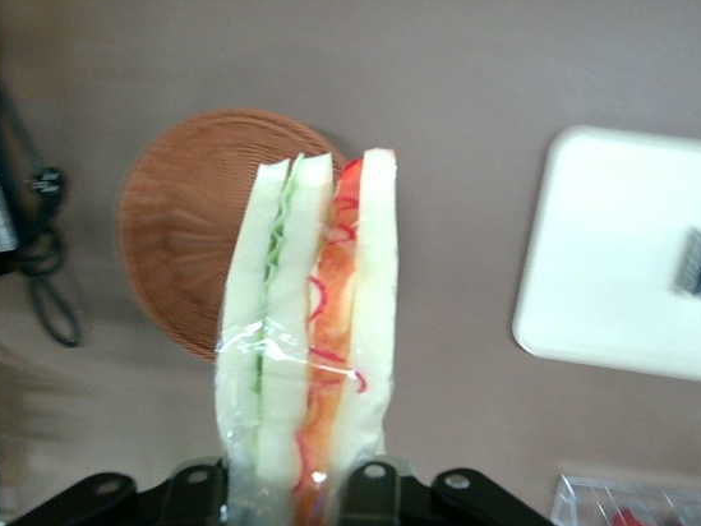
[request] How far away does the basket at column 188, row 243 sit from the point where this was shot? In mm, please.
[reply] About 605mm from the camera.
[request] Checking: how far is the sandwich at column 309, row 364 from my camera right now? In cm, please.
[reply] 13.1cm from the camera.
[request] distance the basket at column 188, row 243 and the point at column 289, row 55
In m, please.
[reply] Around 0.248m.
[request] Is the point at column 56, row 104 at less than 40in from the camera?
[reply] Yes
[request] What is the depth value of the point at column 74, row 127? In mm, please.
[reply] That's 592mm.
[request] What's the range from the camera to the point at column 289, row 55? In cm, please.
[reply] I'd say 54.7cm.
